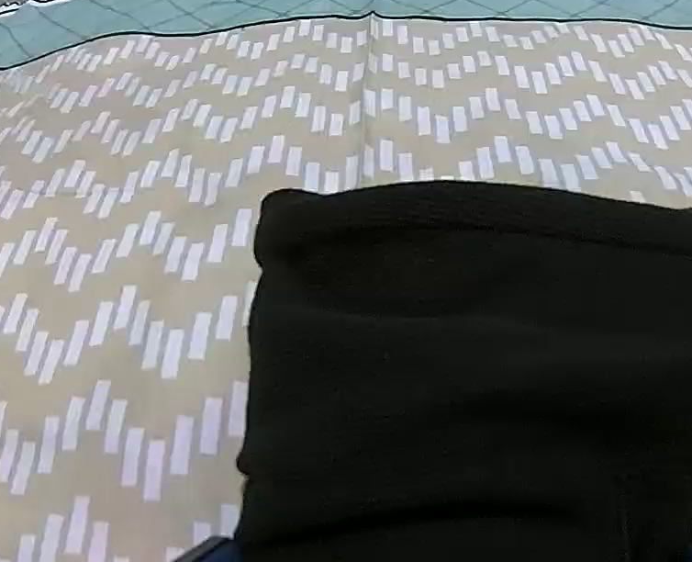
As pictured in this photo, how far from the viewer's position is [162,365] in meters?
0.183

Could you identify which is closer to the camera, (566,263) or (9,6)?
(566,263)

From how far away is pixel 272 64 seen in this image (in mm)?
288

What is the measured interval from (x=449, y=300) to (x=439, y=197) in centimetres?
2.9

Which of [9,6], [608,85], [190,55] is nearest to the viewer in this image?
[608,85]

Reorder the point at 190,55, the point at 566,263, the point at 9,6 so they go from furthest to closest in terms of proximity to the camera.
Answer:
the point at 9,6 → the point at 190,55 → the point at 566,263

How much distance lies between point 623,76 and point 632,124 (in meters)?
0.037

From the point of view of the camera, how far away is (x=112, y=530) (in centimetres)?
15.1

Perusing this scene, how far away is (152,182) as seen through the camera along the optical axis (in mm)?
239

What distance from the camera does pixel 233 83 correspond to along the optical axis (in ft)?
0.919

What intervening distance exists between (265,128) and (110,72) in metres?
0.104

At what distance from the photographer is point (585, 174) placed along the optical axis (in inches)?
8.79

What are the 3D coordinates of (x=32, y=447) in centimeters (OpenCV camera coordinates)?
(-8.7, 4.1, 16.9)

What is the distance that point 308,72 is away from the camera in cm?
28.0

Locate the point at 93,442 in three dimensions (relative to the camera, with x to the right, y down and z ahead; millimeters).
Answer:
(-67, 39, 168)

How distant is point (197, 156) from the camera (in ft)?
0.805

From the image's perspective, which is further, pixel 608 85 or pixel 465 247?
pixel 608 85

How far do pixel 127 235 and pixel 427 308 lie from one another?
115mm

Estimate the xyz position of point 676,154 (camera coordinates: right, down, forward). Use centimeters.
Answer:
(11.7, -4.9, 22.7)

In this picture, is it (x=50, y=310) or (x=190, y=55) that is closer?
(x=50, y=310)

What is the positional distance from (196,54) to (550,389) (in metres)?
0.242

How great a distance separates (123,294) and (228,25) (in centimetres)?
17.5

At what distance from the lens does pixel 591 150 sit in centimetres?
23.2
